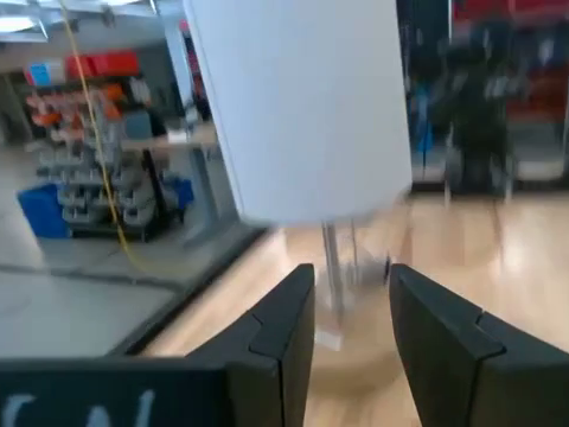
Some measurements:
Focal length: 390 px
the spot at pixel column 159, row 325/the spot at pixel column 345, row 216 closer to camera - the spot at pixel column 345, row 216
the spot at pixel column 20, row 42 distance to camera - 3.97 m
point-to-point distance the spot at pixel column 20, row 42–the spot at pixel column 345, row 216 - 4.82 m
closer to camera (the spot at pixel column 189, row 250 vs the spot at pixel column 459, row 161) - the spot at pixel column 459, row 161
